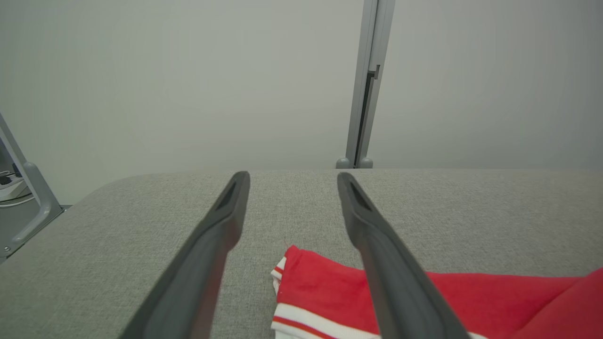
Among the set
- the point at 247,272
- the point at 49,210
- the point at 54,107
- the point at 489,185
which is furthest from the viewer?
the point at 49,210

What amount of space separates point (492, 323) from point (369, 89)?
0.550 m

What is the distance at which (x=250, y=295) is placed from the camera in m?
0.196

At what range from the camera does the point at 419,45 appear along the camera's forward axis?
550mm

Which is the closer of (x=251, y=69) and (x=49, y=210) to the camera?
(x=251, y=69)

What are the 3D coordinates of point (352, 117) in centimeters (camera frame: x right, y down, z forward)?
(14.1, -12.0, 63.8)

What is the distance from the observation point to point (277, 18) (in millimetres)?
521

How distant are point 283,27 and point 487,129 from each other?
0.637 meters

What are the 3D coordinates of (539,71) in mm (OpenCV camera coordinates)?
(627, -233, 573)

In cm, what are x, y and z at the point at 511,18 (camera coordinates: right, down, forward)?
(49.9, -33.5, 51.7)

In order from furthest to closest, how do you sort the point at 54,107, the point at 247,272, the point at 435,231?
the point at 54,107, the point at 435,231, the point at 247,272

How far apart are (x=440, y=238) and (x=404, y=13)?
50.7 centimetres

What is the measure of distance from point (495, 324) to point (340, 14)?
582 mm

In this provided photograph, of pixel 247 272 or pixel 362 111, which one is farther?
pixel 362 111

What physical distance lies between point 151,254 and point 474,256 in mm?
334

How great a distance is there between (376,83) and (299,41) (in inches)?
8.70

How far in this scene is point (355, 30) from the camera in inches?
21.06

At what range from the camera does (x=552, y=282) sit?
0.609 ft

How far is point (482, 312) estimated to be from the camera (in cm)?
16.9

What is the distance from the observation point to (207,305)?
6.1 centimetres

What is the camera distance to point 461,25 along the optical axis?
1.730 ft

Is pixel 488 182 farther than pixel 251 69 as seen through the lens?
No

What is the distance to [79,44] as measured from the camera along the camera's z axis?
1.777 ft
